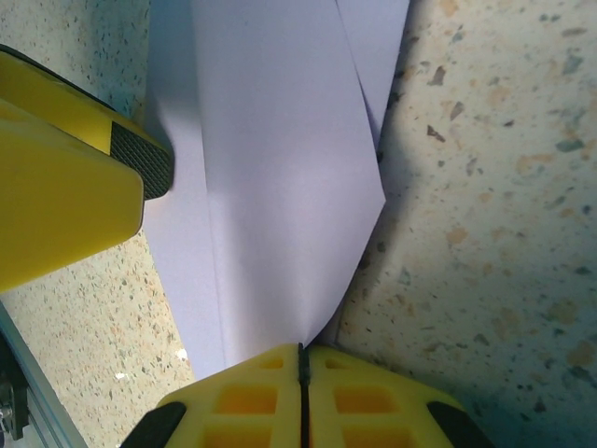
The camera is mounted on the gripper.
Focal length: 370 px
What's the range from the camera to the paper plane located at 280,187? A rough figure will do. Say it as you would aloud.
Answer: nine centimetres
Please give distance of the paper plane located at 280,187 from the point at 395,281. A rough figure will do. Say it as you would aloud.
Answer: four centimetres
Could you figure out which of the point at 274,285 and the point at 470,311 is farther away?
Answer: the point at 274,285
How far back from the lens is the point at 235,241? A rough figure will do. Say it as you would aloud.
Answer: ten centimetres
